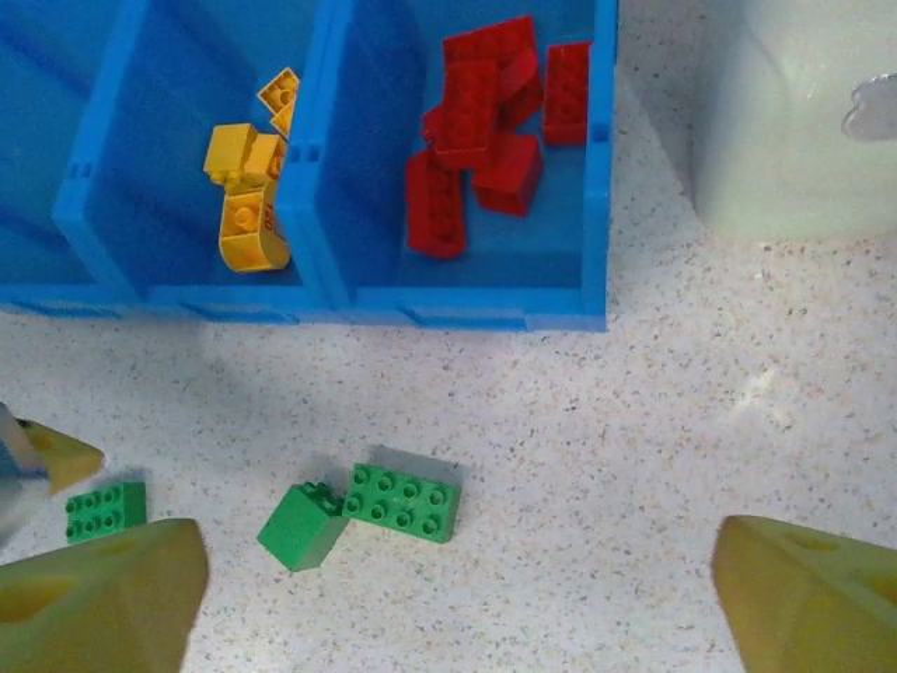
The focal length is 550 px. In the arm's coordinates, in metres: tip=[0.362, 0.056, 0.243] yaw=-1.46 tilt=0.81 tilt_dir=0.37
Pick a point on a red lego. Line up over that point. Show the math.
Red lego: pixel (506, 185)
Spot straight below the gripper: (563, 527)
Offset right in the image ≈ -0.018 m
Offset up in the image ≈ 0.196 m
Image right, in the arm's axes = (cos(yaw), sin(yaw)) = (cos(-1.46), sin(-1.46)) = (0.111, -0.994)
Image up, in the arm's axes = (-sin(yaw), cos(yaw)) = (0.994, 0.111)
Move = offset right × image right + offset up × image up = -0.018 × (0.111, -0.994) + 0.196 × (0.994, 0.111) = (0.193, 0.040) m
Goal = tip + move = (0.362, 0.056) + (0.193, 0.040) = (0.555, 0.096) m
Distance to move = √(0.193² + 0.040²) = 0.197 m
Lined up to begin with (within 0.02 m)? 0.197 ≥ 0.02, so no
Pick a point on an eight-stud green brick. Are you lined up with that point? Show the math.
Eight-stud green brick: pixel (101, 512)
Spot straight below the gripper: (563, 527)
Offset right in the image ≈ -0.306 m
Offset up in the image ≈ 0.009 m
Image right, in the arm's axes = (cos(yaw), sin(yaw)) = (cos(-1.46), sin(-1.46)) = (0.111, -0.994)
Image up, in the arm's axes = (-sin(yaw), cos(yaw)) = (0.994, 0.111)
Move = offset right × image right + offset up × image up = -0.306 × (0.111, -0.994) + 0.009 × (0.994, 0.111) = (-0.025, 0.305) m
Goal = tip + move = (0.362, 0.056) + (-0.025, 0.305) = (0.337, 0.361) m
Distance to move = √((-0.025)² + 0.305²) = 0.306 m
Lined up (within 0.02 m)? 0.306 ≥ 0.02, so no
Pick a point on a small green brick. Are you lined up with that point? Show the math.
Small green brick: pixel (397, 501)
Spot straight below the gripper: (563, 527)
Offset right in the image ≈ -0.092 m
Offset up in the image ≈ 0.014 m
Image right, in the arm's axes = (cos(yaw), sin(yaw)) = (cos(-1.46), sin(-1.46)) = (0.111, -0.994)
Image up, in the arm's axes = (-sin(yaw), cos(yaw)) = (0.994, 0.111)
Move = offset right × image right + offset up × image up = -0.092 × (0.111, -0.994) + 0.014 × (0.994, 0.111) = (0.004, 0.093) m
Goal = tip + move = (0.362, 0.056) + (0.004, 0.093) = (0.366, 0.149) m
Distance to move = √(0.004² + 0.093²) = 0.093 m
Lined up (within 0.02 m)? 0.093 ≥ 0.02, so no
